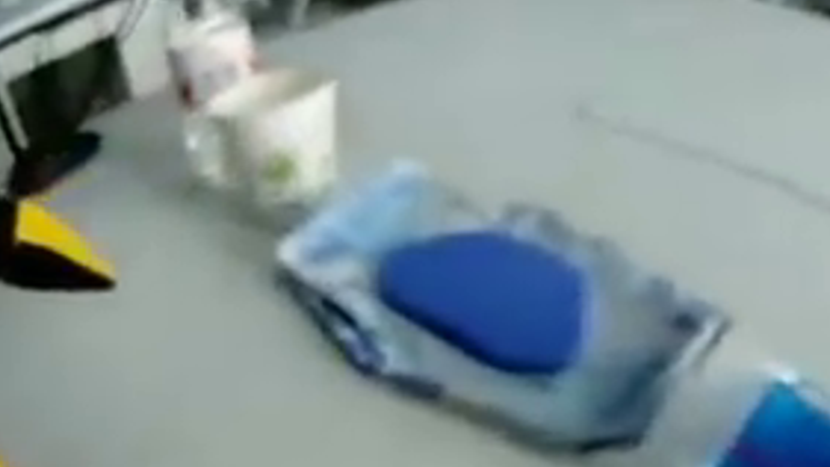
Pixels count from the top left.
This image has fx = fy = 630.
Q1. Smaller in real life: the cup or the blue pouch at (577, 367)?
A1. cup

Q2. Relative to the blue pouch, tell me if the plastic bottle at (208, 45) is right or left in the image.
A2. left

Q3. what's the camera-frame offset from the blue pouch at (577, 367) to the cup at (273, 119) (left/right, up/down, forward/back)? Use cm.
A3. left by 14.2 / up by 12.7 / forward by 7.3

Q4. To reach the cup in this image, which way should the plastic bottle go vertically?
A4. down

